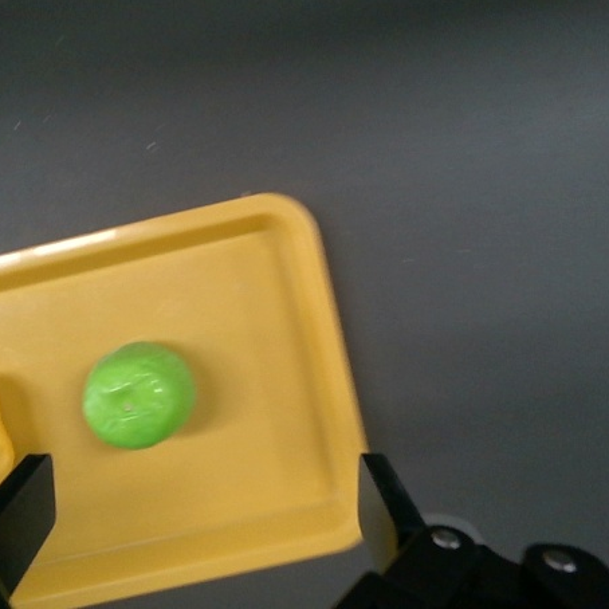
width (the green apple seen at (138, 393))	7.2 centimetres.
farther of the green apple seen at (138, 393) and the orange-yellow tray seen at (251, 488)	The orange-yellow tray.
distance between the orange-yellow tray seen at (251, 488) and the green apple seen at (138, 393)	13.1 centimetres.
